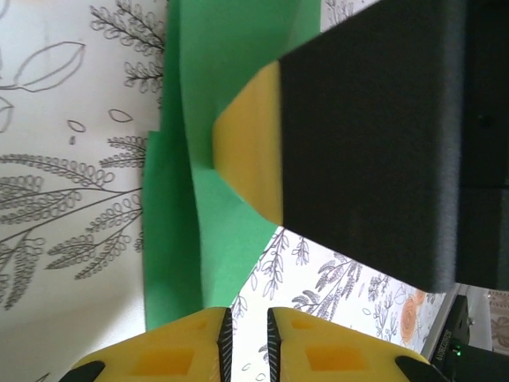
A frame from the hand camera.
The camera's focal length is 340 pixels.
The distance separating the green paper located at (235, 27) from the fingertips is 106 millimetres.
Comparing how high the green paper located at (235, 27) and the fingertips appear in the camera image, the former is higher.
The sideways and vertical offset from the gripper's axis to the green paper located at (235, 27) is 5 millimetres left and 73 millimetres up.
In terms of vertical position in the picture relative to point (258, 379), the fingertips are further up.
